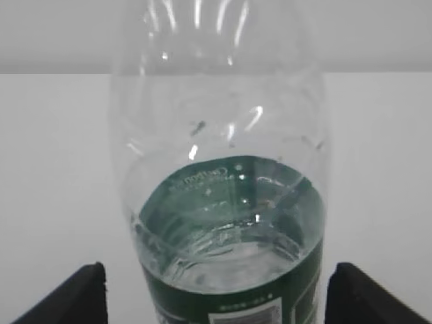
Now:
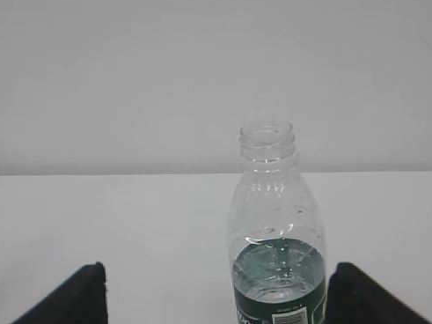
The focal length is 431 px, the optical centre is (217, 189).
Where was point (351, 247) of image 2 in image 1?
[352, 176]
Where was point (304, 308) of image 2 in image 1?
[278, 300]
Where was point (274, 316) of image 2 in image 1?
[212, 317]
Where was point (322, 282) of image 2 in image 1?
[317, 247]
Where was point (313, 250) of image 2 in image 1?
[304, 182]
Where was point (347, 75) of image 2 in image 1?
out of view
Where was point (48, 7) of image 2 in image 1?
out of view
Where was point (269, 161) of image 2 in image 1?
out of view
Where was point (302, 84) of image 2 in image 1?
out of view
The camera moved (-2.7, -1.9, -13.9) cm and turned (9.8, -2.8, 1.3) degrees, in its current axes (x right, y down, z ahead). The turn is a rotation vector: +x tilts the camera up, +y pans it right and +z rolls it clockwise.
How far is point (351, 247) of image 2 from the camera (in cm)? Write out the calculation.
In image 1: (352, 176)
Lens distortion: small
Without the rotation = (352, 176) rotated by (-9.8, 2.8, -1.3) degrees = (377, 247)
Shift in x = 377 - 351 = 26 px
Pixels from centre = 377 - 217 = 160 px
Depth = (focal length * move right - pixels from centre * move ahead) / shift = (431 * (-2.7) - 160 * (-13.9)) / 26 = (-1163.7 - (-2224)) / 26 = 1060.3 / 26 = 40.8 cm
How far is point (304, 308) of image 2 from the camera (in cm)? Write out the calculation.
In image 1: (278, 300)
Lens distortion: small
Without the rotation = (278, 300) rotated by (-9.8, 2.8, -1.3) degrees = (308, 383)
Shift in y = 383 - 308 = 75 px
Pixels from centre = 383 - 189 = 194 px
Depth = (focal length * move down - pixels from centre * move ahead) / shift = (431 * (-1.9) - 194 * (-13.9)) / 75 = (-818.9 - (-2696.6)) / 75 = 1877.7 / 75 = 25.0 cm
